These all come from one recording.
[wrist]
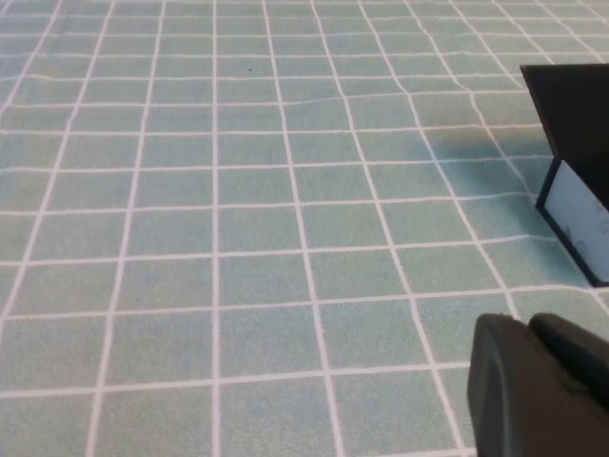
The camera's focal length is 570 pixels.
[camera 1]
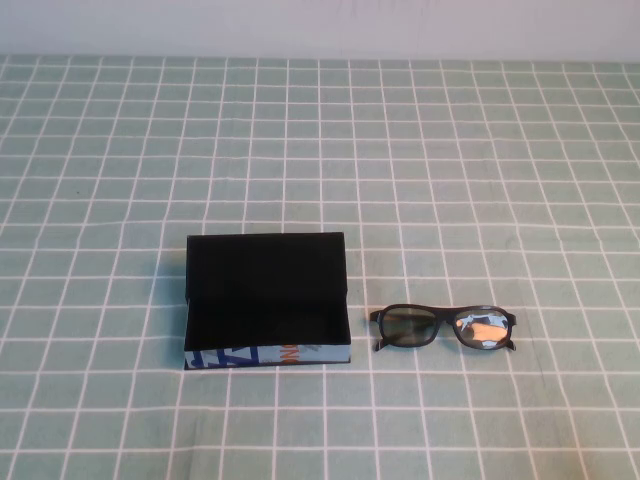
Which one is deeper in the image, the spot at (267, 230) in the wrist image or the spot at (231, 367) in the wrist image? The spot at (267, 230) in the wrist image
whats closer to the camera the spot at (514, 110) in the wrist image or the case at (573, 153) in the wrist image The case at (573, 153) in the wrist image
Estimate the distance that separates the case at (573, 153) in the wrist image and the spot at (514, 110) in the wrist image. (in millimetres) 127 mm
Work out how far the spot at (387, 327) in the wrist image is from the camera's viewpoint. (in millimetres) 273 mm
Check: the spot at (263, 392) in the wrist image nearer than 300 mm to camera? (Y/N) Y
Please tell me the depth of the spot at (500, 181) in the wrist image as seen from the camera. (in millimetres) 365 mm
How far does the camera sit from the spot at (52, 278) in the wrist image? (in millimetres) 290 mm
